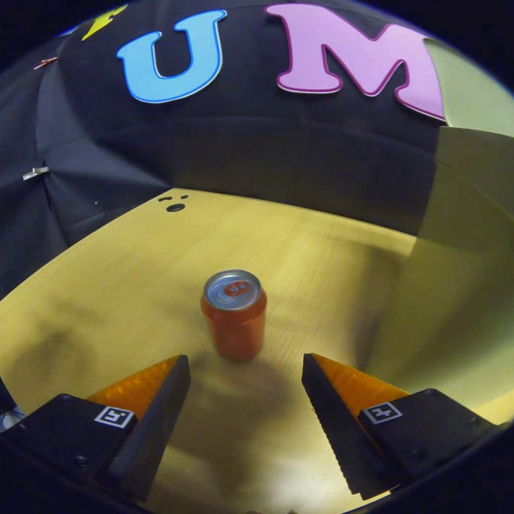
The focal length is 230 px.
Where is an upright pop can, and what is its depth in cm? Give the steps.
Position in the image: (235, 314)
Endpoints: (205, 316), (265, 316)
Size in pixels = 265 - 205 = 60 px
True size: about 5.2 cm
Distance from the camera = focal length * true size / size in pixels = 230 * 5.2 / 60 = 19.9 cm
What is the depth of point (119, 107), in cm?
44.6
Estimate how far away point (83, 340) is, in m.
0.277
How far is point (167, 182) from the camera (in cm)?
72.1
